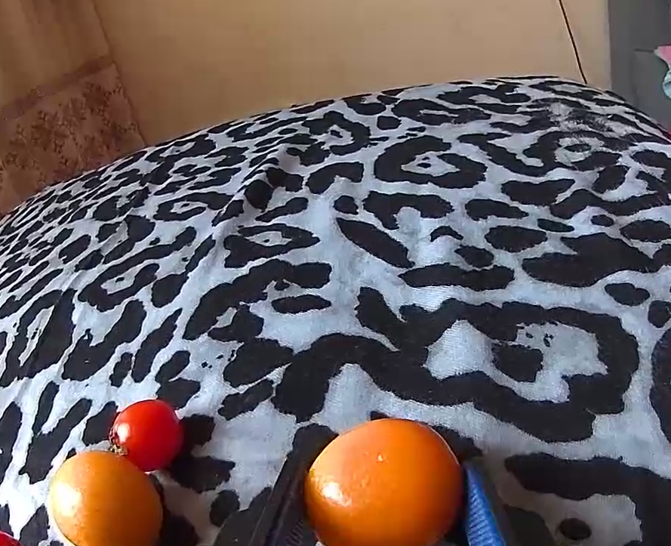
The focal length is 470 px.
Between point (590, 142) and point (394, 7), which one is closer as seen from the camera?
point (590, 142)

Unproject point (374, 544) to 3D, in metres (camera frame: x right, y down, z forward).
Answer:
(0.008, 0.062, 0.094)

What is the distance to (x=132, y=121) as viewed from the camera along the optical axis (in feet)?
5.034

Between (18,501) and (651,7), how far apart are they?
1.771m

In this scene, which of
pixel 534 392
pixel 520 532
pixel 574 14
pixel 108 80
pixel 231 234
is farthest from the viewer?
pixel 108 80

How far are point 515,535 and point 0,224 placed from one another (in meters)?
0.609

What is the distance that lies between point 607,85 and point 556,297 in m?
1.580

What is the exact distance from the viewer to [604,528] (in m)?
0.099

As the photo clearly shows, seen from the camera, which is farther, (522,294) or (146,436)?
(522,294)

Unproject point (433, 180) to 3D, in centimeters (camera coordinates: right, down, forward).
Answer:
(5.5, -5.4, 26.0)

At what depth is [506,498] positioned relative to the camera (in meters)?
0.114

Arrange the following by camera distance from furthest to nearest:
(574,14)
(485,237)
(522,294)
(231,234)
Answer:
(574,14) → (231,234) → (485,237) → (522,294)

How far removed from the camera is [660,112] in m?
1.144

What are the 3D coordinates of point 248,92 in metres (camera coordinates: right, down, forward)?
(-0.307, -0.632, 1.518)

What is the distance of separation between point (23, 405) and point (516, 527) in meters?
0.244

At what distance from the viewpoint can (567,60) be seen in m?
1.310

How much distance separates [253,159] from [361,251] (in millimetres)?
177

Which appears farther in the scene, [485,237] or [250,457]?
[485,237]

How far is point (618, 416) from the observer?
12.4 centimetres

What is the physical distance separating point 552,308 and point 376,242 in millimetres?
91

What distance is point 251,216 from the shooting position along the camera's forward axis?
0.275m

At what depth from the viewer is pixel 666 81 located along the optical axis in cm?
106.1

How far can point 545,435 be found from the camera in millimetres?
128
